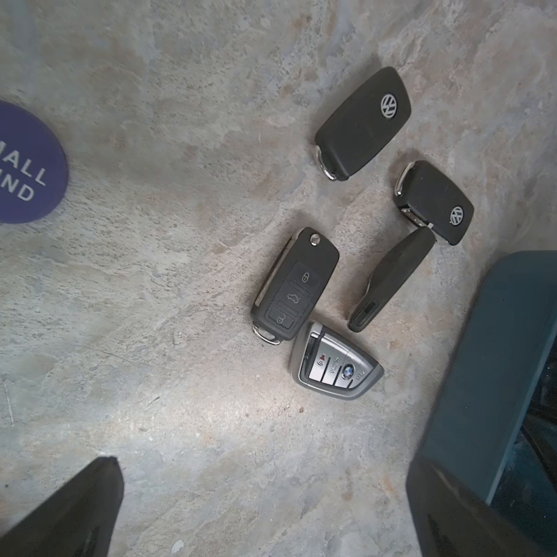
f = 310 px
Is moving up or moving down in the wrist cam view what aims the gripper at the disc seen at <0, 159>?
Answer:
up
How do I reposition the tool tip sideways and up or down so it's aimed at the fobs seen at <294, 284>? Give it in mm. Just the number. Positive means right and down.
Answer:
(+16, -9)
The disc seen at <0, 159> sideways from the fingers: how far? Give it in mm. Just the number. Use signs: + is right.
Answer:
-113
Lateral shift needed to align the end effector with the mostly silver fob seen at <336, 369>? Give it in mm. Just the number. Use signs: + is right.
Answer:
+46
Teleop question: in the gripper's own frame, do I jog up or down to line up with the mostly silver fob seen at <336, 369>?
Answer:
down
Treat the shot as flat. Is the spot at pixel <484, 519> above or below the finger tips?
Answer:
below
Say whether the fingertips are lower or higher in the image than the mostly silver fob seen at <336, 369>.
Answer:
lower
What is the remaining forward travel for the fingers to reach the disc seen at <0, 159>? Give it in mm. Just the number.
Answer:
79
